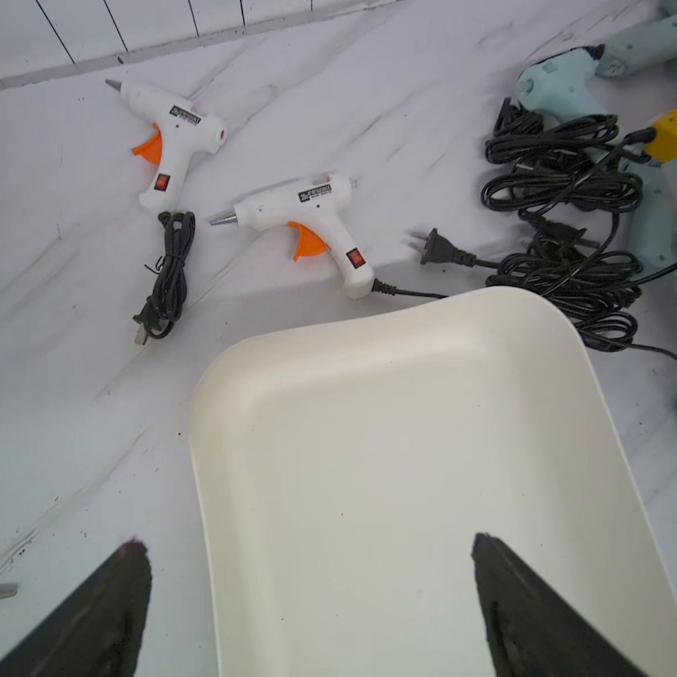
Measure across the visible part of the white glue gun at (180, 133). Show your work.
True size ≈ 7.8 cm
Endpoints: (143, 144), (224, 122)
Apparent size = sqrt((224 - 143)^2 + (144 - 122)^2) = 84 px
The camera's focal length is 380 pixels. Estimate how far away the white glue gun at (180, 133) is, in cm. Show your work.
Distance from the camera = focal length * true size / apparent size = 380 * 7.8 / 84 = 35.3 cm
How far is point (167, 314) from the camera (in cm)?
29.6
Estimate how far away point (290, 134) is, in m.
0.357
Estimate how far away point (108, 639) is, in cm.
7.9
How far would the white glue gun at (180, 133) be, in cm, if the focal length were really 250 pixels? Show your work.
Distance from the camera = focal length * true size / apparent size = 250 * 7.8 / 84 = 23.2 cm
